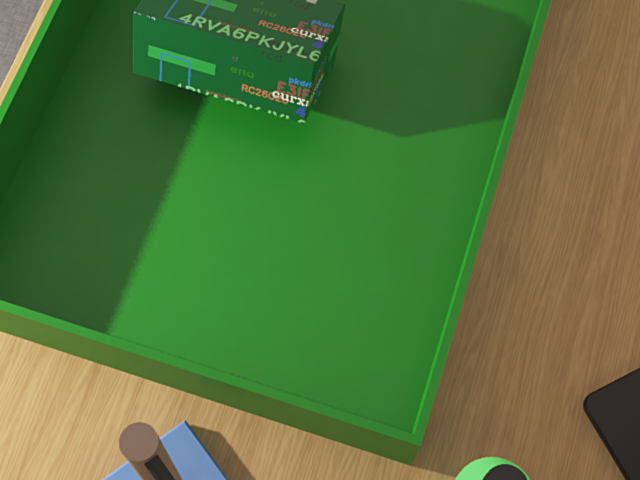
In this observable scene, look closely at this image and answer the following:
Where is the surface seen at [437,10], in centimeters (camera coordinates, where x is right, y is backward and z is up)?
(10.8, -102.3, 21.2)

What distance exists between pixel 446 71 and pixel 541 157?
0.381ft

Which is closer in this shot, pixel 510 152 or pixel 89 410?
pixel 89 410

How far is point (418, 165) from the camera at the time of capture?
96.2 cm

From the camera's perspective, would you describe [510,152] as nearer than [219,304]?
No

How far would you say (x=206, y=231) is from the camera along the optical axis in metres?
0.935

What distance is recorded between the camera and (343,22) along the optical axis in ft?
3.333

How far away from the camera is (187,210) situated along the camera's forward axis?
94.2cm

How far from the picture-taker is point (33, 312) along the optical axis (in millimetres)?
830

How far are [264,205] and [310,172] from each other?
0.050 meters

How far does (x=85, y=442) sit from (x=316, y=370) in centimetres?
19.0

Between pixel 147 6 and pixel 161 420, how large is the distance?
0.338 m

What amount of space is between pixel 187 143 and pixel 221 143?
0.030 metres

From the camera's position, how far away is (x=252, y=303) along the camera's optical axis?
35.90 inches

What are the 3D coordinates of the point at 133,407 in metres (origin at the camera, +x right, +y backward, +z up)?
(-0.148, -0.880, -0.133)

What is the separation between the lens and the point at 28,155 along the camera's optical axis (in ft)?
3.148

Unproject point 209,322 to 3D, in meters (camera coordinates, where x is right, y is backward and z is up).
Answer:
(-0.090, -0.905, -0.067)

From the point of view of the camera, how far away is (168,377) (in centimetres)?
85.7

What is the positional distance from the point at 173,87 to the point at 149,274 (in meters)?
0.178

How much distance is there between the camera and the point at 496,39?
101.2cm
